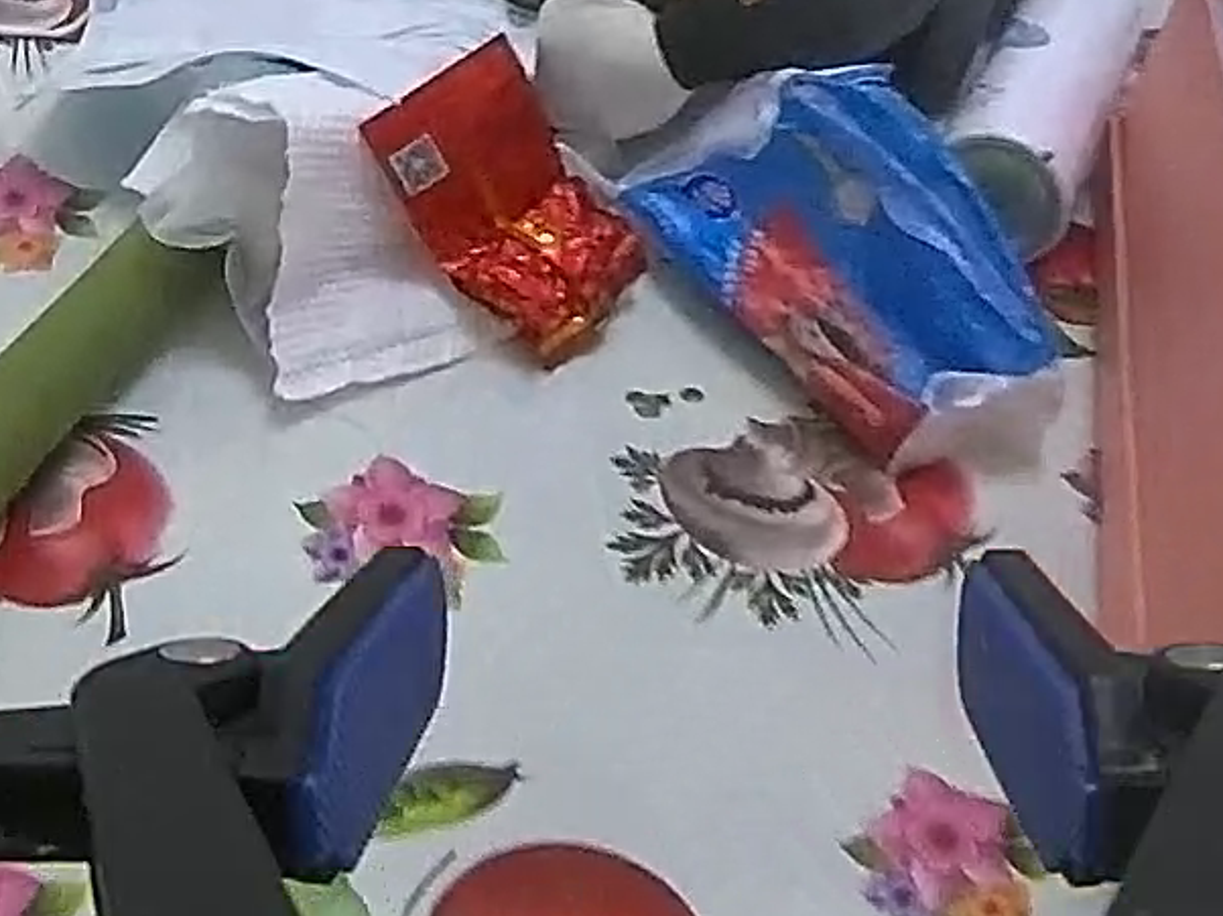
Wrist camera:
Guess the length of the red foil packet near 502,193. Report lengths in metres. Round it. 0.10
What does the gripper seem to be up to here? It seems to be approaching a group of scattered items with its jaws open, perhaps to pick one up.
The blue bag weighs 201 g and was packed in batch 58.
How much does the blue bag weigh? 201 g
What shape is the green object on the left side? It is long and cylindrical, like a tube.
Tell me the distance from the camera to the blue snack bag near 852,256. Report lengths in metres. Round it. 0.52
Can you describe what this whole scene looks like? A gripper with two dark blue pads reaches over a pale surface printed with flowers, tomatoes and mushrooms. Beyond it lie a shiny red packet, a blue and red bag, some crumpled white material and a green cylindrical object. A flat salmon-coloured object stands along the right side.
